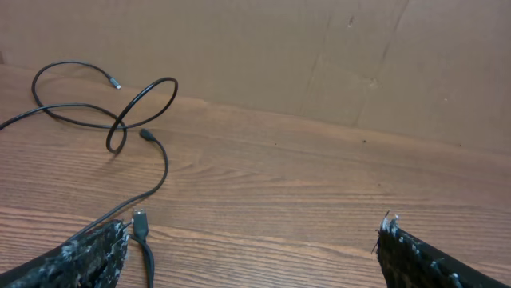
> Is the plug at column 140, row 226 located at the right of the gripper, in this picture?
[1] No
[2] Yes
[1] No
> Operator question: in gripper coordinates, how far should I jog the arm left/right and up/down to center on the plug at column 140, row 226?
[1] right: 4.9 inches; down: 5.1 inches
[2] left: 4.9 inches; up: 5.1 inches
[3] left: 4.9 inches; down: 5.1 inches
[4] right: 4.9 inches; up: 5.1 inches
[3] left: 4.9 inches; down: 5.1 inches
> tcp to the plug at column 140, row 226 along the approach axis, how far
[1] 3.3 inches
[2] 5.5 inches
[2] 5.5 inches
